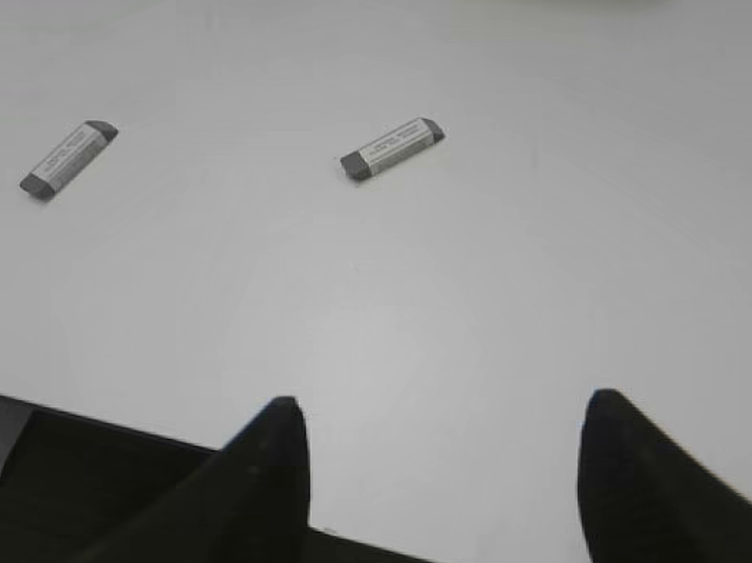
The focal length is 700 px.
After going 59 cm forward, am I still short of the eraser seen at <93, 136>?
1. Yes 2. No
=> 2
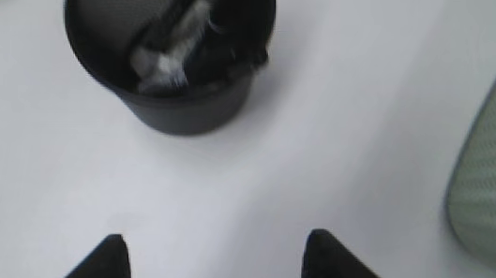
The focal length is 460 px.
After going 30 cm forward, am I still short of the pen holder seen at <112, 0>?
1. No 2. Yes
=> 1
